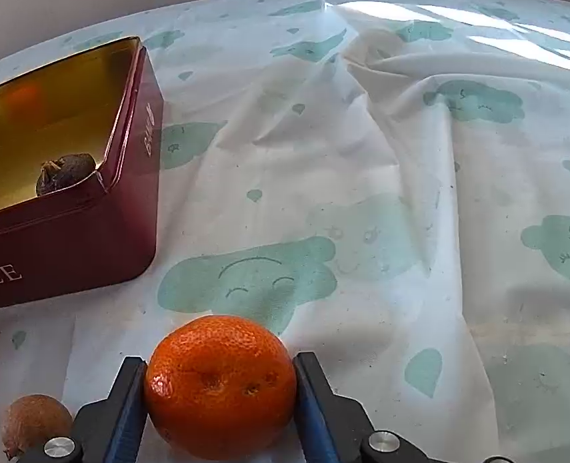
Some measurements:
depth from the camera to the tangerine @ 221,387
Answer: That's 9.2 cm.
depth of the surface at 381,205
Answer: That's 17.0 cm.
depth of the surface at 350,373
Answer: That's 12.4 cm.
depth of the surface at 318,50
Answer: That's 30.1 cm.
